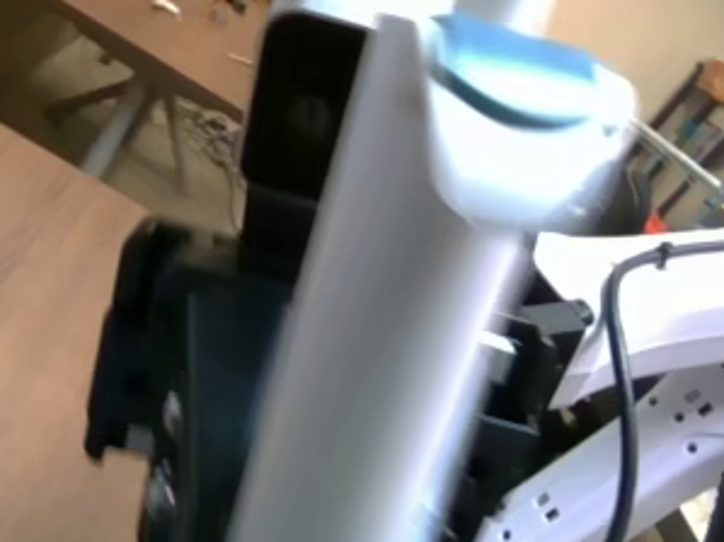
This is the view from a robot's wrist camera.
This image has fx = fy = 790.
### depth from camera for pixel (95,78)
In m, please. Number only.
2.519

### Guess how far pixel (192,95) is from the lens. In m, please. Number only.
1.531

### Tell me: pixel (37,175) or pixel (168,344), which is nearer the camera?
pixel (168,344)

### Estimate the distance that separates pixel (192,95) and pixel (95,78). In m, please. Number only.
1.164

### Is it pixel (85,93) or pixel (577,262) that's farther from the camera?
pixel (85,93)

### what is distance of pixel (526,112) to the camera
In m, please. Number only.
0.087

